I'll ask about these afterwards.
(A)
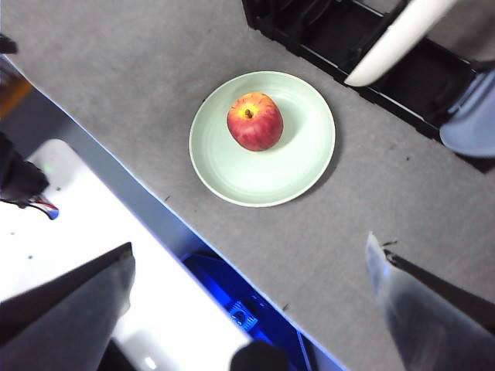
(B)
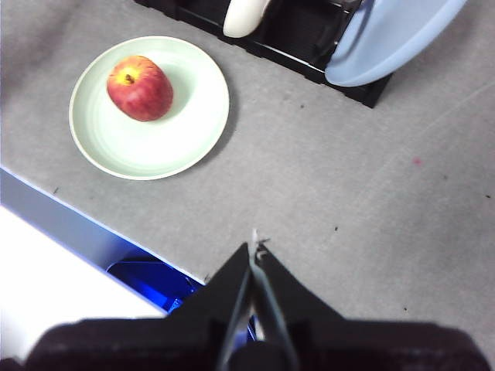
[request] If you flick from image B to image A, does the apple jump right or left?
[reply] Right
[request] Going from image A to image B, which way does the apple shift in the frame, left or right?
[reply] Left
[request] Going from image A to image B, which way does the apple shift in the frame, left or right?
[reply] Left
